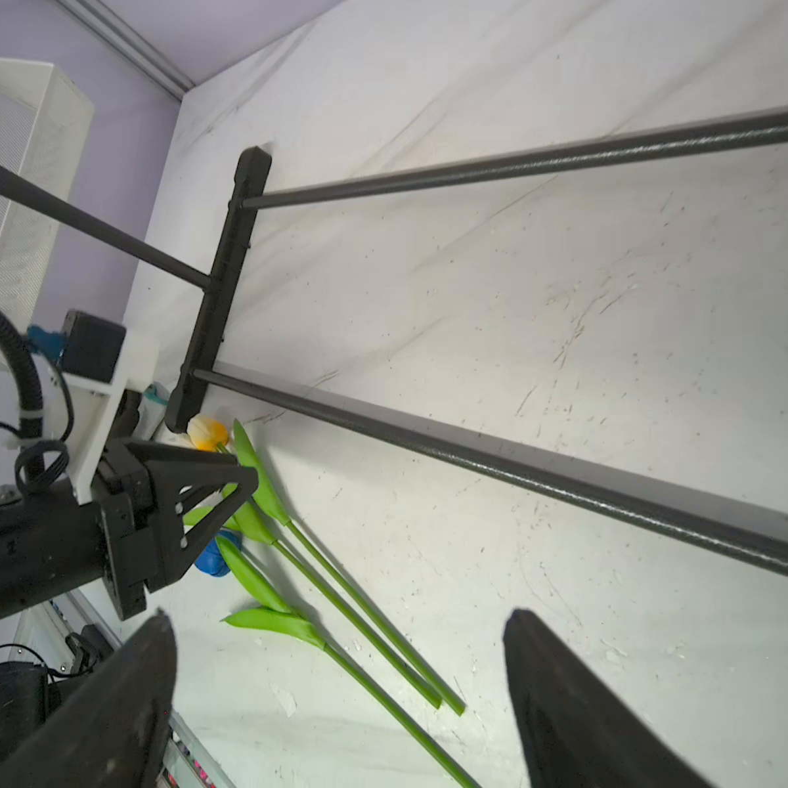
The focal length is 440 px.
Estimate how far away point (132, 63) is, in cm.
68.3
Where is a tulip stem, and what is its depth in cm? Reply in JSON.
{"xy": [410, 674], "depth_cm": 28.3}
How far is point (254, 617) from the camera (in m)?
0.360
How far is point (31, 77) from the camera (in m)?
0.507
